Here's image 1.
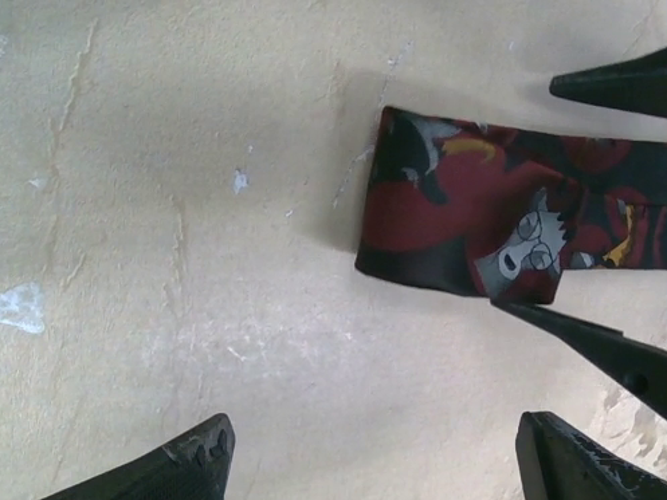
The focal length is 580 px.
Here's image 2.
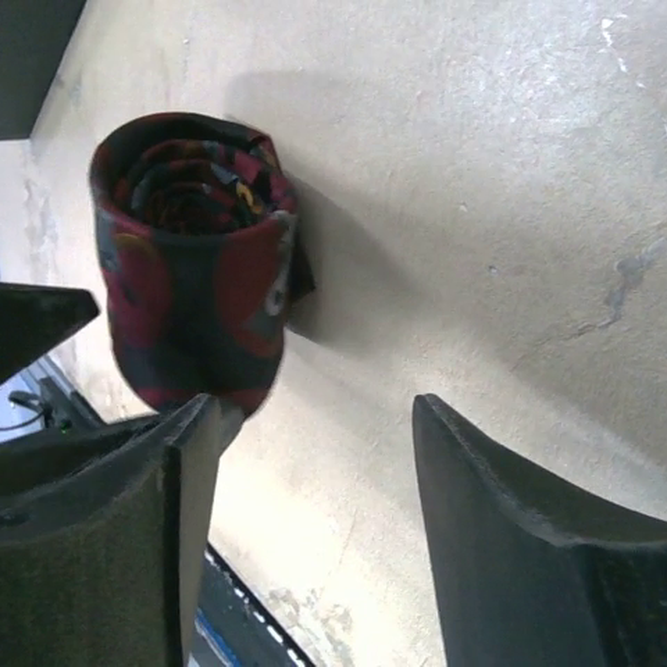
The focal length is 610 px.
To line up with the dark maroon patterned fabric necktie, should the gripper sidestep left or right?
left
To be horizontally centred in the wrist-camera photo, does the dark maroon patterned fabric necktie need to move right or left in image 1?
left
